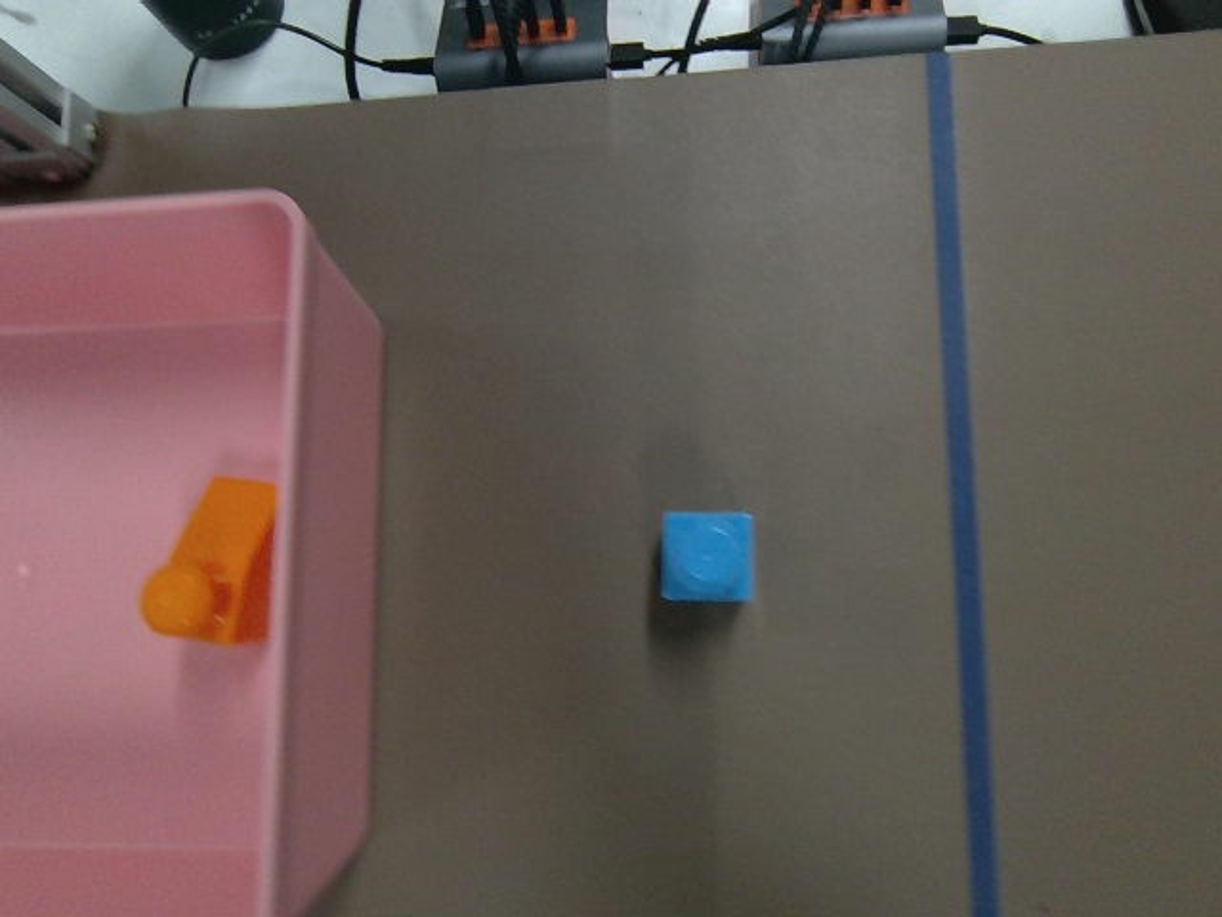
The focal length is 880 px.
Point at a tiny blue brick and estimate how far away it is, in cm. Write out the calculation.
Position in the image: (707, 545)
Endpoints: (663, 556), (753, 556)
Apparent size = 753 − 663 = 90 px
True size ≈ 3.1 cm
Depth = focal length × true size ÷ apparent size = 880 × 3.1 ÷ 90 = 30.3 cm
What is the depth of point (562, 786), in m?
0.344
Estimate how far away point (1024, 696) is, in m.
0.334
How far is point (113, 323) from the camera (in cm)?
38.6
